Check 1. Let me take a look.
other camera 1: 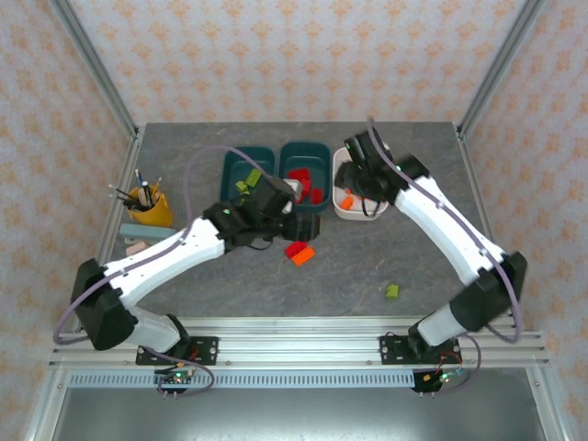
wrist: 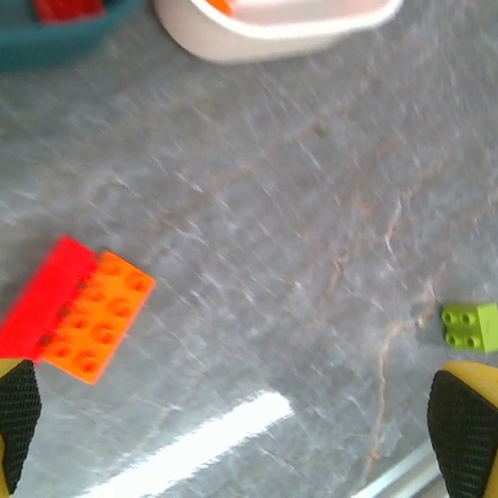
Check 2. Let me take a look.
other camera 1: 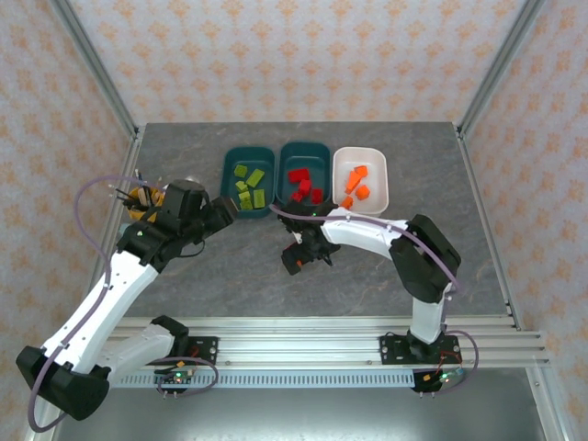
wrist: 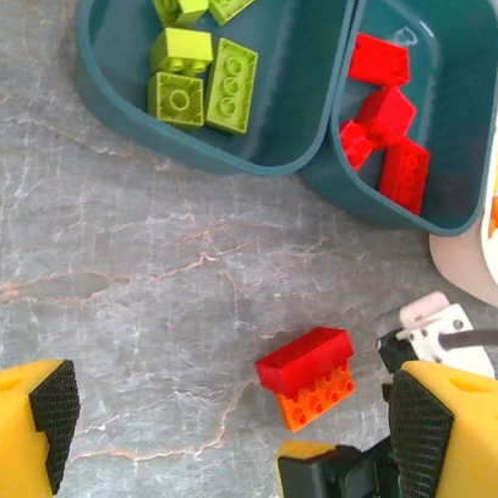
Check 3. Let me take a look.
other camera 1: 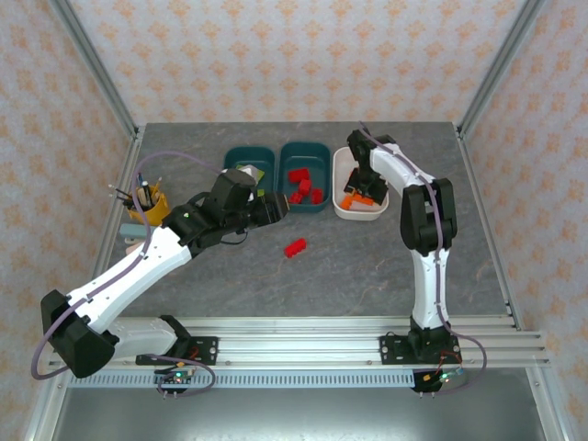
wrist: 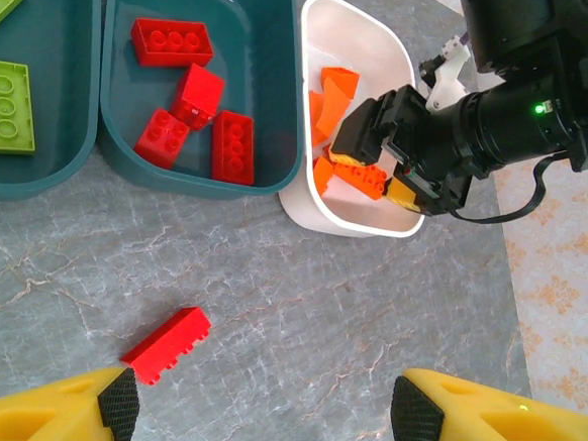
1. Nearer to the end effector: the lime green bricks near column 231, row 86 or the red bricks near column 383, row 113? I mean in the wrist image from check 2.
lime green bricks
